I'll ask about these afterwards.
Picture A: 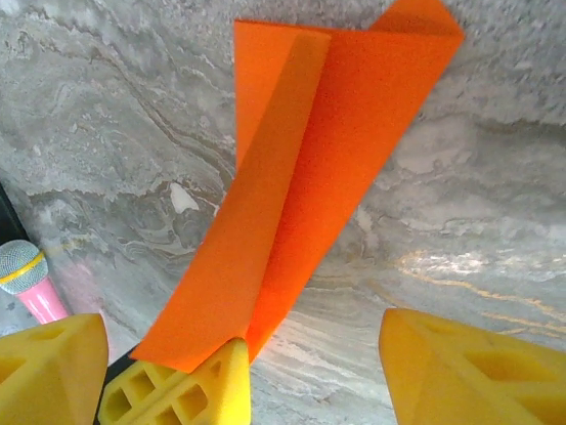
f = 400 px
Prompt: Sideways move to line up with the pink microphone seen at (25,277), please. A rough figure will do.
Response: 219 millimetres left

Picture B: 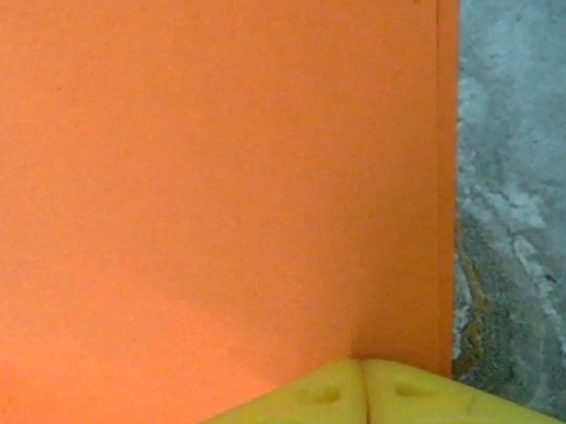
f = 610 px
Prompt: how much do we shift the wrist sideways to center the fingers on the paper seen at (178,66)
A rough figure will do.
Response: 28 millimetres left

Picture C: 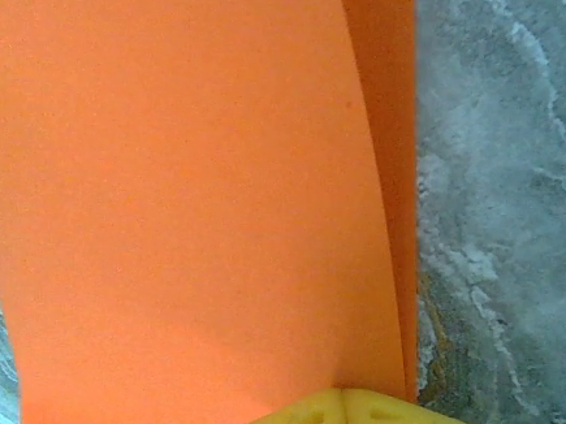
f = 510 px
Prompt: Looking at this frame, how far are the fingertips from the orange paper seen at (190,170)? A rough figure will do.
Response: 53 millimetres

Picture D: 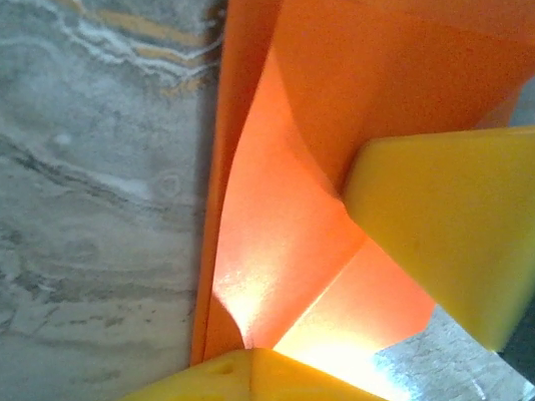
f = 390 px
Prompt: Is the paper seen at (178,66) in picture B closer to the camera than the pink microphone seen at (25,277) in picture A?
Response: yes

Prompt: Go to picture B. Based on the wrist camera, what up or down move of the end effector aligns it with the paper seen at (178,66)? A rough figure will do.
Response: 47 millimetres up

